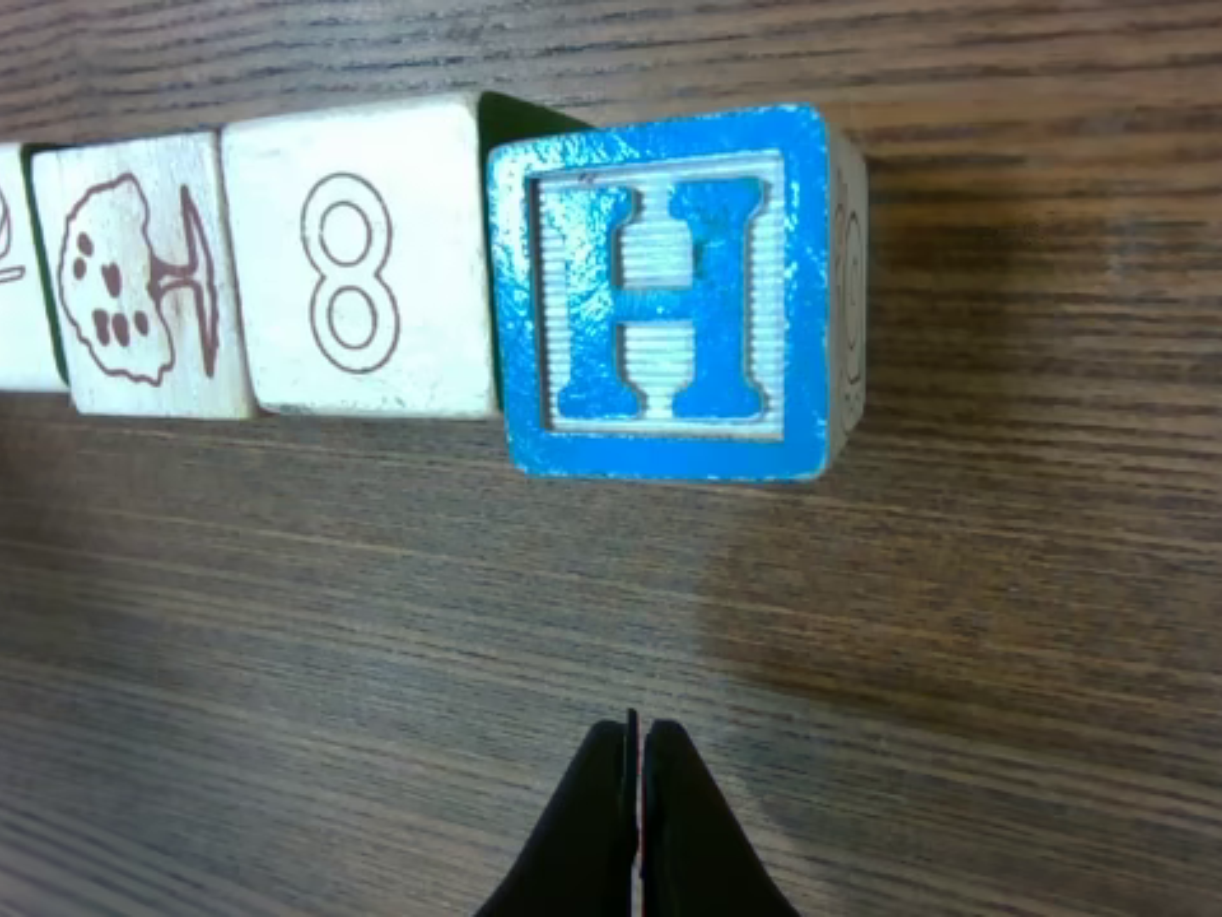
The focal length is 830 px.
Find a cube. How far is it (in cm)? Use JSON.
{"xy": [678, 227], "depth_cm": 6.6}
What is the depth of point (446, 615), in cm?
12.1
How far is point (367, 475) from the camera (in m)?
0.121
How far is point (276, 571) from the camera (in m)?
0.132
